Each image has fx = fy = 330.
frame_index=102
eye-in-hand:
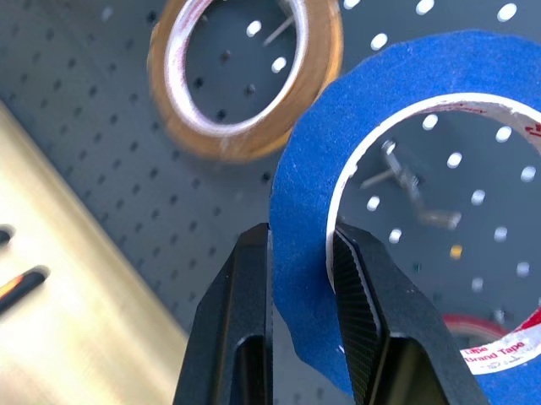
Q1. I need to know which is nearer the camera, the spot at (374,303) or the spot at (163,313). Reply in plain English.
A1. Looks like the spot at (374,303).

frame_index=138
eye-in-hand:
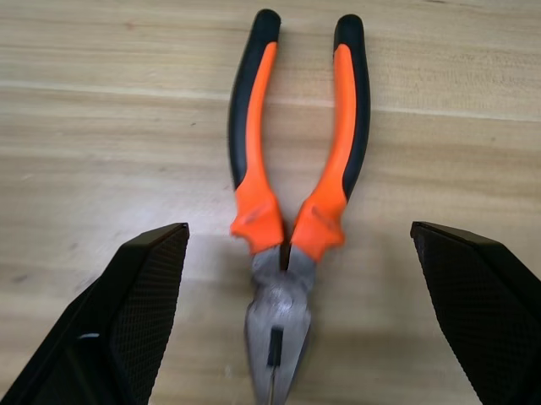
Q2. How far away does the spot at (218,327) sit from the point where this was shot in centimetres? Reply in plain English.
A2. That's 13.2cm.

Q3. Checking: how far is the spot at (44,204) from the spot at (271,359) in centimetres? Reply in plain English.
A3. About 11.6cm, straight-line.

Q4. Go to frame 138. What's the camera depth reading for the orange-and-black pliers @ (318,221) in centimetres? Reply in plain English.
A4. I'd say 12.4cm.

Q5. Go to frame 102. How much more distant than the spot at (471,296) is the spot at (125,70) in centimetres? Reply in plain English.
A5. 3.7cm.

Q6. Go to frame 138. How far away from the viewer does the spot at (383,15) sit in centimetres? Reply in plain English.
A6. 16.4cm, roughly.

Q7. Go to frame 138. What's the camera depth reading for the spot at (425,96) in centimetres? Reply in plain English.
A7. 15.6cm from the camera.

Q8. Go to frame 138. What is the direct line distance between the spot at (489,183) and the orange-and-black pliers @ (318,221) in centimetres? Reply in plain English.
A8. 8.5cm or so.

